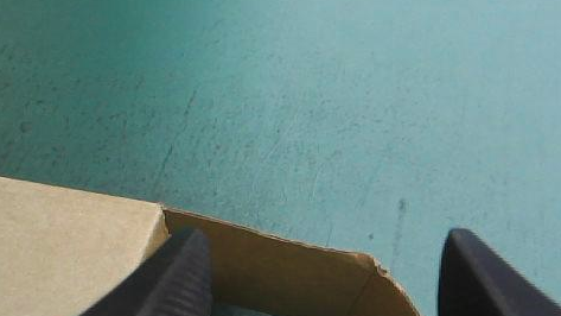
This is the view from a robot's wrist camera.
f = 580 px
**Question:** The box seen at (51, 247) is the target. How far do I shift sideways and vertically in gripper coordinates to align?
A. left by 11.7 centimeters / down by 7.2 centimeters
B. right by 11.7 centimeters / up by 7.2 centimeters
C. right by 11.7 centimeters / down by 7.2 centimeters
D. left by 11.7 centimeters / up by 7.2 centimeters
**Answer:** A

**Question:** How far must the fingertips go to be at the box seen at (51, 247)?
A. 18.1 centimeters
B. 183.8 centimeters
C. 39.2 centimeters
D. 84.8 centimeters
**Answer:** A

